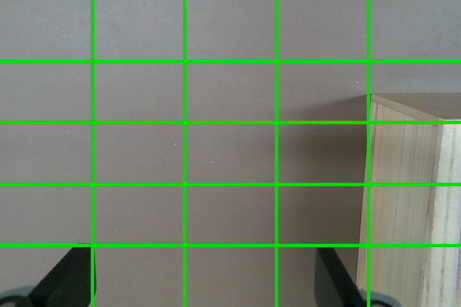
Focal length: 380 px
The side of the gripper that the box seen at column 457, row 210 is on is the right.
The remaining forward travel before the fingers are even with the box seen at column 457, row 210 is 23.6 centimeters.
